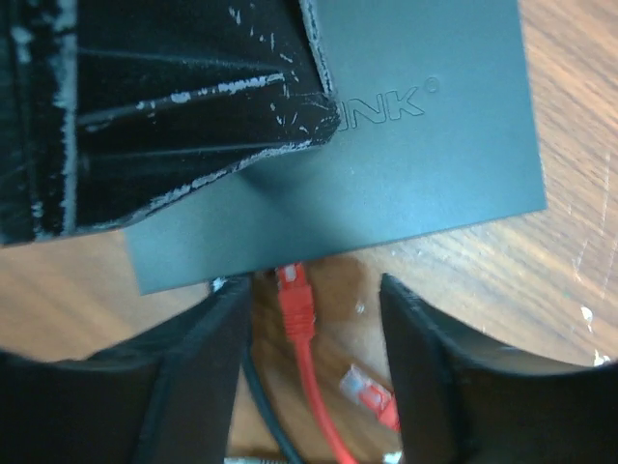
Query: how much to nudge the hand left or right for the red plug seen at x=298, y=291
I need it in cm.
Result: Close to 0.6 centimetres to the left.
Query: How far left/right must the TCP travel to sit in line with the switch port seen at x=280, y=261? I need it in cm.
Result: 1.2 centimetres to the left, roughly.
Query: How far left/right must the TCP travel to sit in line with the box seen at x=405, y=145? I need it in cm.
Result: Estimate: 3.4 centimetres to the right.
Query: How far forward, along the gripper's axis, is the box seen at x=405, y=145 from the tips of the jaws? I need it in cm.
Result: 3.4 centimetres ahead.
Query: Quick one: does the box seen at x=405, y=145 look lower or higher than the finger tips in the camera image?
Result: The box seen at x=405, y=145 is higher in the camera image.
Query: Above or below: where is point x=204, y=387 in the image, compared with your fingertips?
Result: Point x=204, y=387 appears below the fingertips in the image.
